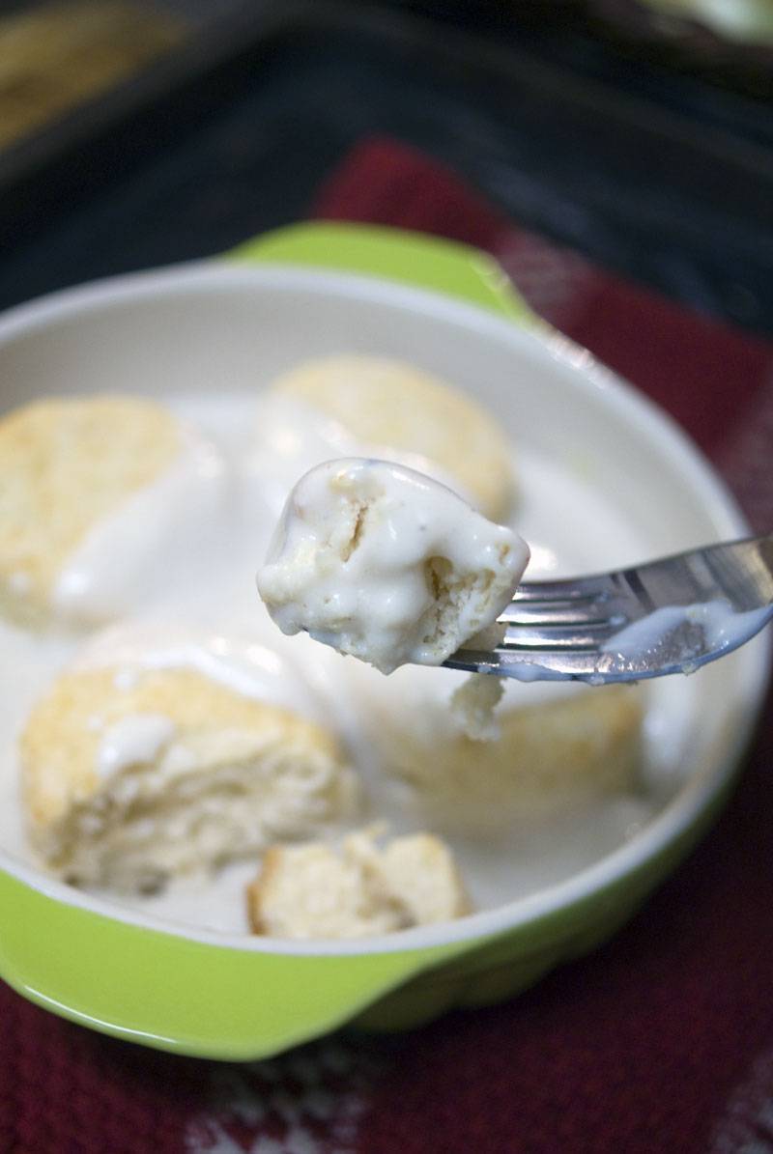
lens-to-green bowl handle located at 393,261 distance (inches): 16.8
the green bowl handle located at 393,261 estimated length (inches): 2.9
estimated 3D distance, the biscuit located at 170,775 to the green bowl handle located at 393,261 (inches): 6.5
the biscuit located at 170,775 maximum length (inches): 2.4
